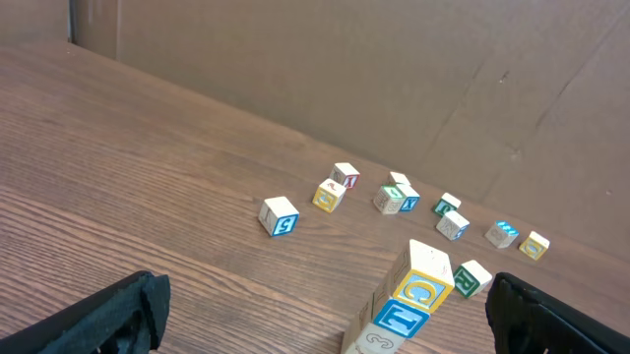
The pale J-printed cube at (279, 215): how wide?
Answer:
The pale J-printed cube at (279, 215) has a width of 4.6 cm.
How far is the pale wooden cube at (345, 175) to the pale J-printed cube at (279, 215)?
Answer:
The actual distance between the pale wooden cube at (345, 175) and the pale J-printed cube at (279, 215) is close to 16.6 cm.
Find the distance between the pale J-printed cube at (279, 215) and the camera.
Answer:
From where the picture was taken, the pale J-printed cube at (279, 215) is about 33.8 cm away.
